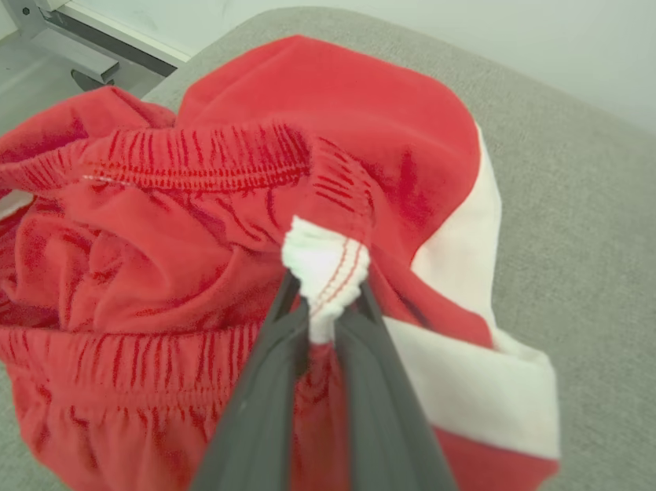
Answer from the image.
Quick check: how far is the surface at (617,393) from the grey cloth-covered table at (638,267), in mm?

The distance separating the surface at (617,393) and the grey cloth-covered table at (638,267) is roughly 74 mm.

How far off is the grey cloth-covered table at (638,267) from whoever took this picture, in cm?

The camera is separated from the grey cloth-covered table at (638,267) by 19.3 cm.

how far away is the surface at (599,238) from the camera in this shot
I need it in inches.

Looking through the camera, the surface at (599,238) is about 7.8 in away.

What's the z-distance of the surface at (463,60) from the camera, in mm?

Relative to the camera, the surface at (463,60) sits at a depth of 283 mm.

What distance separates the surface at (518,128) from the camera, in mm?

The surface at (518,128) sits 245 mm from the camera.

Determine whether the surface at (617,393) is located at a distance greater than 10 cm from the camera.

yes

